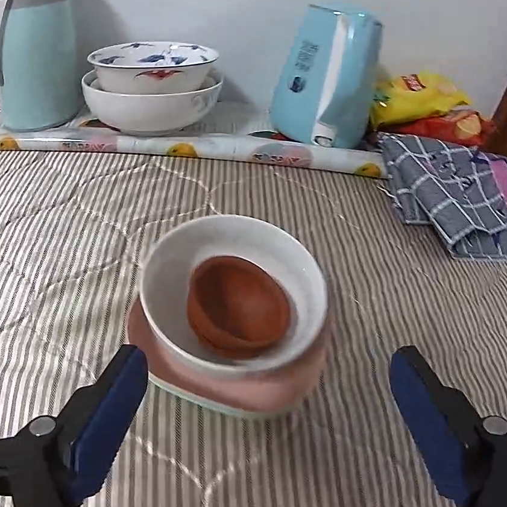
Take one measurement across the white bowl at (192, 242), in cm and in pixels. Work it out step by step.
Real size ≈ 12.2 cm
Edges: (144, 311), (324, 277)
Size in pixels = √((324 - 144)² + (311 - 277)²) = 183 px
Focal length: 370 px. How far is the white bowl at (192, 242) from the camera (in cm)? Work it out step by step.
Depth = focal length · real size / size in pixels = 370 · 12.2 / 183 = 24.7 cm
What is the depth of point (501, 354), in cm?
32.6
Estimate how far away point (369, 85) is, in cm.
46.7
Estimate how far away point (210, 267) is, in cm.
24.5
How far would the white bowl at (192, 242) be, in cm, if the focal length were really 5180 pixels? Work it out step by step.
Depth = focal length · real size / size in pixels = 5180 · 12.2 / 183 = 345.3 cm
